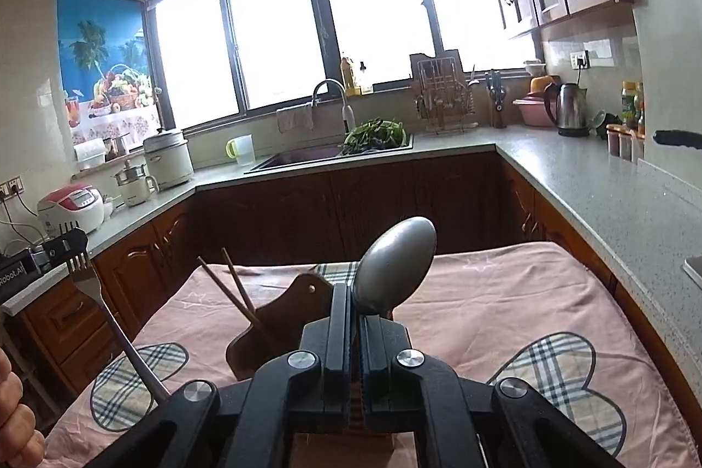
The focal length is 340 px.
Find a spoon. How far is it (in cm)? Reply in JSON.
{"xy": [395, 264], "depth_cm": 10.8}
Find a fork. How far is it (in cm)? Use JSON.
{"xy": [85, 278], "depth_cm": 19.6}
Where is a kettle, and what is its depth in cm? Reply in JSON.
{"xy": [571, 118], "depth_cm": 115.0}
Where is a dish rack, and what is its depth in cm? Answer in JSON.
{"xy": [443, 96], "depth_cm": 157.7}
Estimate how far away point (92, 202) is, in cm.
110.6
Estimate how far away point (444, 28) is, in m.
1.794
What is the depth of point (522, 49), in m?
1.705
